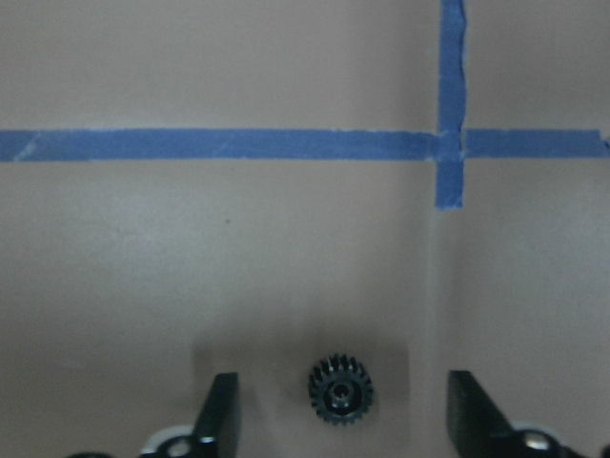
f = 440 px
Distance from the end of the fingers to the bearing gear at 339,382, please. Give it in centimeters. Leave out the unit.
0.8

